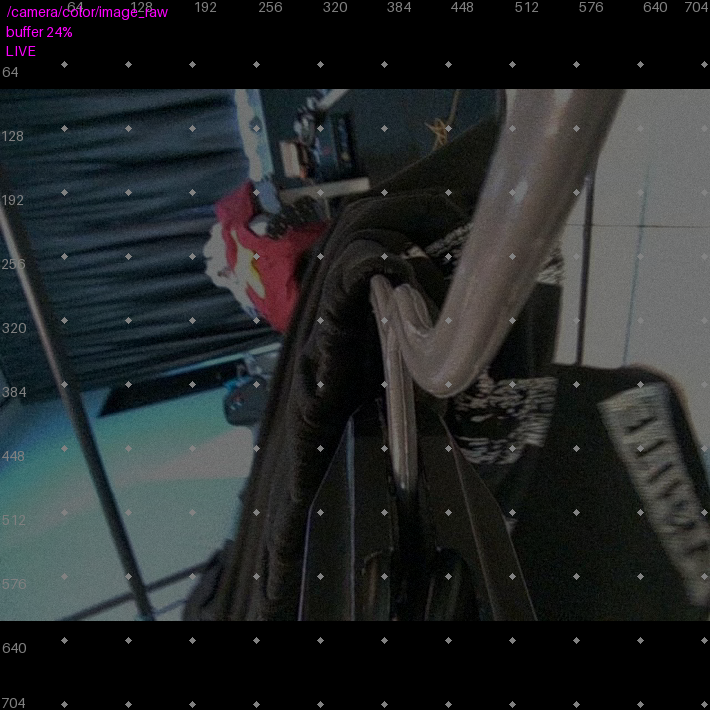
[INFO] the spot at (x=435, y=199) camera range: 122 mm
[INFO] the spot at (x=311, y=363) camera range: 98 mm
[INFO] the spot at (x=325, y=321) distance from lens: 94 mm
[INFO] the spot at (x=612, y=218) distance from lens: 834 mm
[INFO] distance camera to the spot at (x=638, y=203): 787 mm
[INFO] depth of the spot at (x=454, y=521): 68 mm
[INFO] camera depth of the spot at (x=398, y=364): 77 mm
